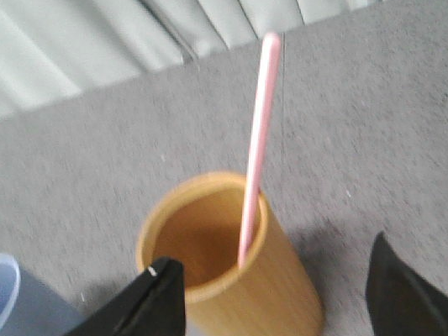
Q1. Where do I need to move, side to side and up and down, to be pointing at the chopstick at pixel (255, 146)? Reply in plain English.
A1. Needs 0.3 inches left and 0.3 inches up to point at the chopstick at pixel (255, 146).

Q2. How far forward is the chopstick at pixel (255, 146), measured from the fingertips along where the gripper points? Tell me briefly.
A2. 4.2 inches along the approach axis.

